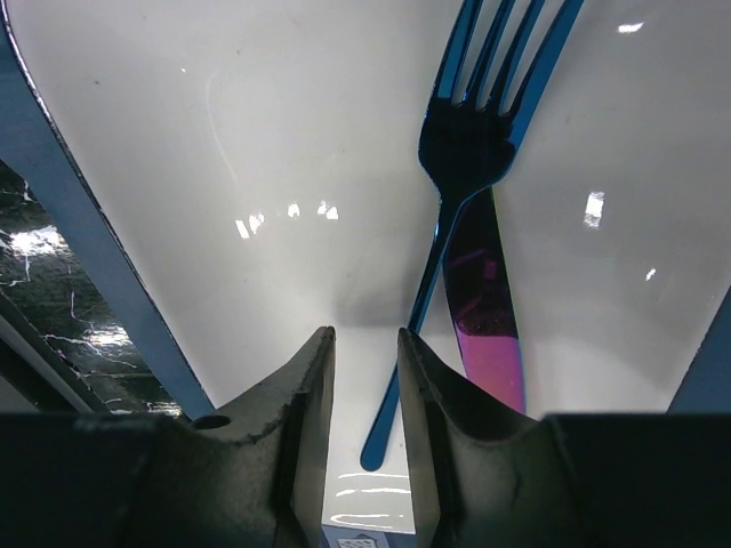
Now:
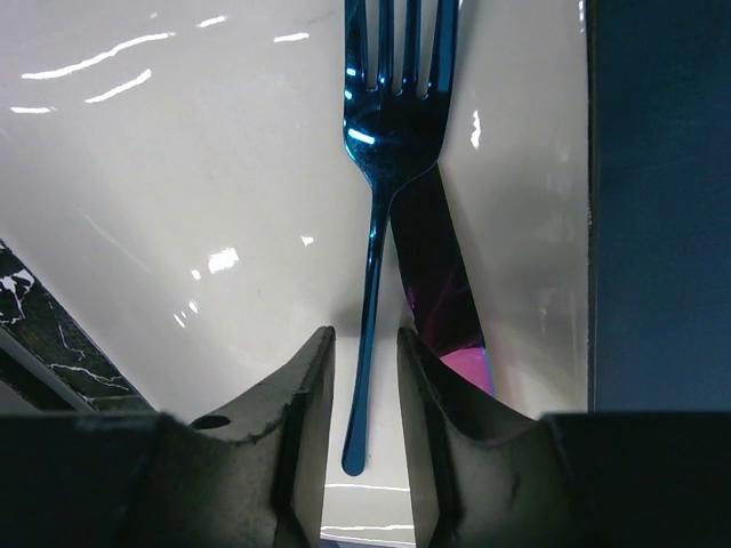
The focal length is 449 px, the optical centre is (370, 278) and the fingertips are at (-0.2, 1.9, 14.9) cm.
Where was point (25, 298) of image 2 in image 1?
[39, 259]
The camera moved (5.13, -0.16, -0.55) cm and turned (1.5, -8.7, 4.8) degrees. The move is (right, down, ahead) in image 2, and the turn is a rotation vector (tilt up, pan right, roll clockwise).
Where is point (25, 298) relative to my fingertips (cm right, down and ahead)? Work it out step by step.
In image 1: (39, 259)
Lens distortion: small
Without the rotation = (39, 259) rotated by (-1.5, 8.7, -4.8) degrees = (134, 295)
Parallax in x = 134 - 25 = 109 px
Pixels from centre = 134 - 370 = -236 px
Depth = (focal length * move right - pixels from centre * move ahead) / parallax = (449 * 5.13 - (-236) * (-0.55)) / 109 = (2303.37 - 129.8) / 109 = 2173.57 / 109 = 19.9 cm
Right of the camera: about -15.5 cm
Down from the camera: about 0.9 cm
From the fingertips = (right, down, depth) - fingertips = (-15.5, 0.9, 19.9) - (-0.2, 1.9, 14.9) = (-15.3, -1.0, 5.0) cm
Between the fingers? no
